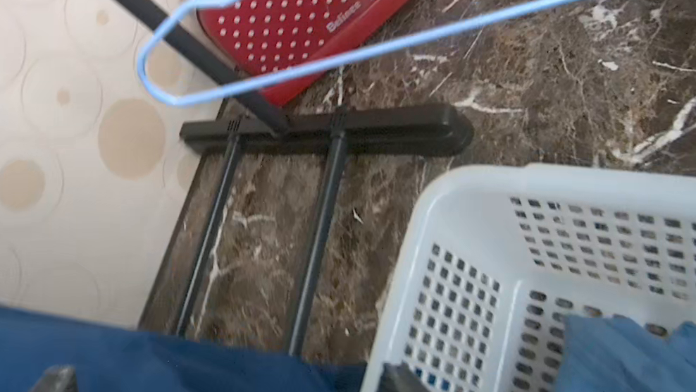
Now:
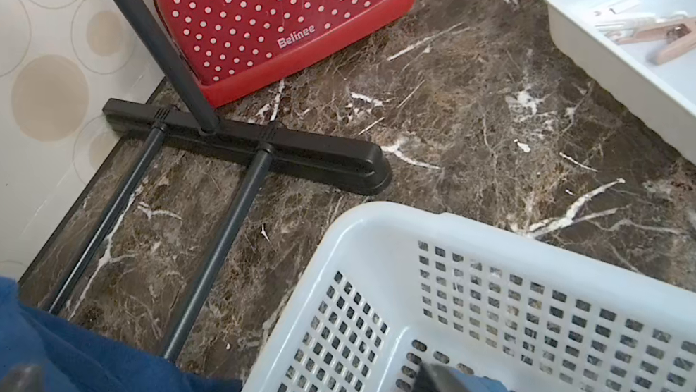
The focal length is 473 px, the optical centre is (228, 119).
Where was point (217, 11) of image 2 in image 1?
[261, 17]
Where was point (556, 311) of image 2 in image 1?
[674, 238]
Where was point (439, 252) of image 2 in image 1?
[534, 204]
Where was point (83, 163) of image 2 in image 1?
[174, 187]
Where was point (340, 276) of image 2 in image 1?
[437, 247]
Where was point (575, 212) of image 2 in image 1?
[684, 121]
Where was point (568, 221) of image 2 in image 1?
[677, 132]
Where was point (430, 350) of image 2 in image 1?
[551, 298]
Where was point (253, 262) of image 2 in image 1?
[352, 247]
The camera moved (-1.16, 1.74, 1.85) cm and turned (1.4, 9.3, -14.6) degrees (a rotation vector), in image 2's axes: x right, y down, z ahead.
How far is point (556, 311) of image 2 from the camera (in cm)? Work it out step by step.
Same point in image 1: (674, 238)
Lens distortion: small, but non-square pixels can throw off triangulation
Estimated depth ~ 25.9 cm
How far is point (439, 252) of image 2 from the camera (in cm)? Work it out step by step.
Same point in image 1: (534, 204)
Lens distortion: small, but non-square pixels can throw off triangulation
Estimated depth ~ 29.2 cm
